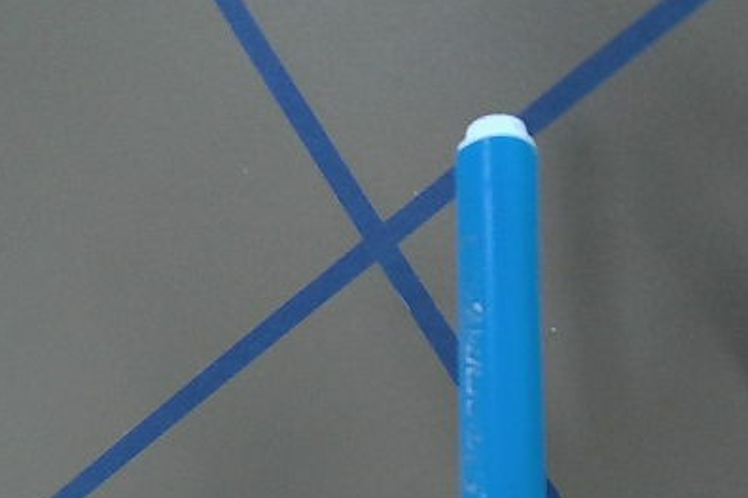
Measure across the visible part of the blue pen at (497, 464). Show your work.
Physical size ≈ 1.6 cm
Endpoints: (460, 465), (543, 463)
Apparent size = sqrt((543 - 460)^2 + (465 - 463)^2) = 83 px
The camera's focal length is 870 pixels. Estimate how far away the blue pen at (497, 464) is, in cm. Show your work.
Depth = focal length * physical size / apparent size = 870 * 1.6 / 83 = 16.8 cm
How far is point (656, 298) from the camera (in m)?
0.291
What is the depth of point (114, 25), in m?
0.376
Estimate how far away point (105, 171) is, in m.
0.379
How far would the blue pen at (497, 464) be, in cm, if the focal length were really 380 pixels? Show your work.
Depth = focal length * physical size / apparent size = 380 * 1.6 / 83 = 7.3 cm
